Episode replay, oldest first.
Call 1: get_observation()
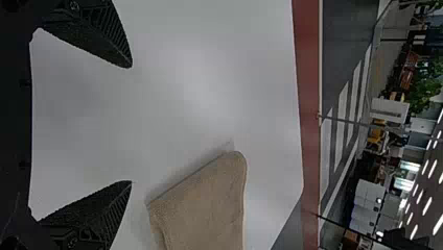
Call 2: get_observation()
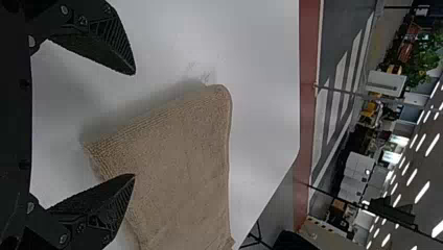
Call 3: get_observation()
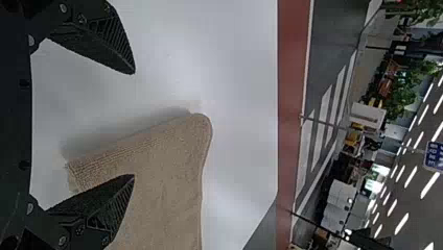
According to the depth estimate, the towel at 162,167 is 0.32m from the camera.
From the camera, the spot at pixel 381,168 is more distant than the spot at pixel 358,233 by 4.22m.
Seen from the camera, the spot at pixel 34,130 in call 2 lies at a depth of 0.17m.
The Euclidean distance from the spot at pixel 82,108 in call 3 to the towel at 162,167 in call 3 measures 0.14m.
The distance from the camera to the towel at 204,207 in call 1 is 0.37m.
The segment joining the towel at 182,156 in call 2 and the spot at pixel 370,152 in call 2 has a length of 9.12m.
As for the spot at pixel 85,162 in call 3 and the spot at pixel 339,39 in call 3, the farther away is the spot at pixel 339,39 in call 3.
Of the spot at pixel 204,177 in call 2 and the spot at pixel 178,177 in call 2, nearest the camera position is the spot at pixel 178,177 in call 2.
